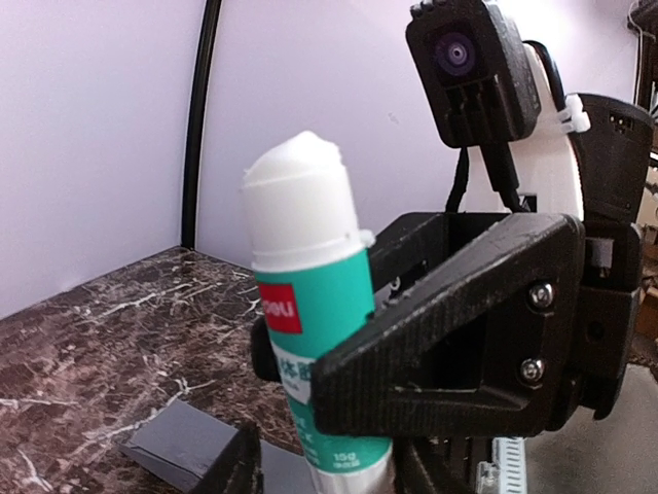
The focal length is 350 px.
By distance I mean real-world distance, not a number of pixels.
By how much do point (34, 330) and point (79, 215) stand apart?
264 millimetres

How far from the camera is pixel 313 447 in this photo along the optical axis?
0.071 metres

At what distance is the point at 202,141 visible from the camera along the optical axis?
883 mm

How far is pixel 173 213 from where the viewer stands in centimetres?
89.1

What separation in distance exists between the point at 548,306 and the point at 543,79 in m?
0.077

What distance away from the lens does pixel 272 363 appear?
82mm

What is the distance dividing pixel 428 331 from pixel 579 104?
0.326 feet

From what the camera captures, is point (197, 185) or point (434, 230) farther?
point (197, 185)

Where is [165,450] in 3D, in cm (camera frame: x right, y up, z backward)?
(-17.2, -22.3, -32.1)

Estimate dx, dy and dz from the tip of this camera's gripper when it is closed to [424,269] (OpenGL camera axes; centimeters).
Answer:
(3.3, 4.7, -2.4)

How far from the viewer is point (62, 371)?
0.387 metres

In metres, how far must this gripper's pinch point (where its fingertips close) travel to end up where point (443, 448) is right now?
0.384

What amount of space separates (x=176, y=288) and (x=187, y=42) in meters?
0.602

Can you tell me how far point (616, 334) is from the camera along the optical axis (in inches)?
3.02

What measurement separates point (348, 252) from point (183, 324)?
22.42 inches

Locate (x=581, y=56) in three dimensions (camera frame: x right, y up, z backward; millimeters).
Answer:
(516, 380, -492)

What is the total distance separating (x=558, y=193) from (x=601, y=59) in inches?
27.48

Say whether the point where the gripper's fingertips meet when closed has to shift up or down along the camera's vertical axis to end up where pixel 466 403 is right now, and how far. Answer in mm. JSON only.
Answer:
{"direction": "up", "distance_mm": 17}

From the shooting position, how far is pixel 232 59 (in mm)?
786

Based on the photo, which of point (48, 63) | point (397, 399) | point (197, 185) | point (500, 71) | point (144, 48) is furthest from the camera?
point (197, 185)

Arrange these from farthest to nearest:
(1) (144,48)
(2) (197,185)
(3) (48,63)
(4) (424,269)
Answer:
1. (2) (197,185)
2. (1) (144,48)
3. (3) (48,63)
4. (4) (424,269)

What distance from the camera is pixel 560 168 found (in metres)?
0.105

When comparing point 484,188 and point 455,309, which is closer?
point 455,309

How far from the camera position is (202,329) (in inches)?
22.10

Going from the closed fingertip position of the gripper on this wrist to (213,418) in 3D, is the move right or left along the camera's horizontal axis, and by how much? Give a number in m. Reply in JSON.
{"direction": "left", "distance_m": 0.134}

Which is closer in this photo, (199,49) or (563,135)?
(563,135)

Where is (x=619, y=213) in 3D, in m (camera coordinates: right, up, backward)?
(0.138, 0.016, -0.122)
